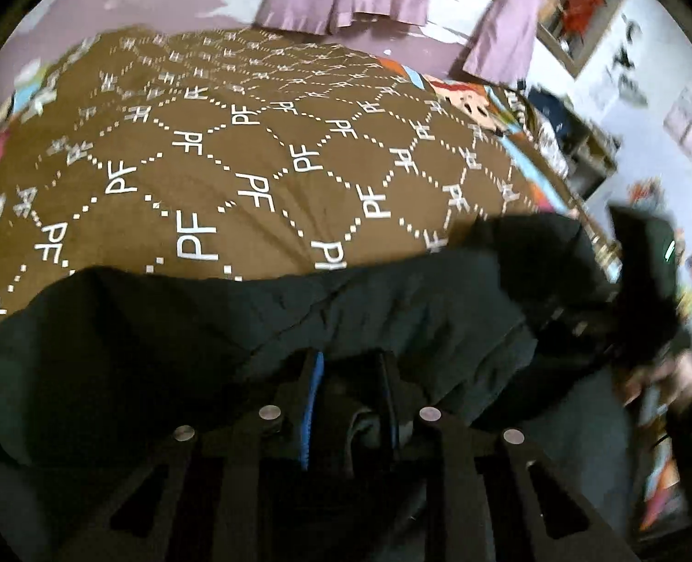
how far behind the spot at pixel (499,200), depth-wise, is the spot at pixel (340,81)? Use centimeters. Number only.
6.3
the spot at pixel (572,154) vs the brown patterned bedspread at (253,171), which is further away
spot at pixel (572,154)
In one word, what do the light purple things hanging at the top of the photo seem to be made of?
Fabric
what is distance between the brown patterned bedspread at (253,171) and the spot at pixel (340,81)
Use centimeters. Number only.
28.5
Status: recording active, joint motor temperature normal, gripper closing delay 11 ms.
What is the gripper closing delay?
The gripper closing delay is 11 ms.
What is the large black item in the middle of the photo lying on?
It is lying on a brown bedspread with white letters and dotted lines.
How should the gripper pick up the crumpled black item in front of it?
Pinch a raised fold firmly and lift slowly so it doesn't slip or drag the covers along.
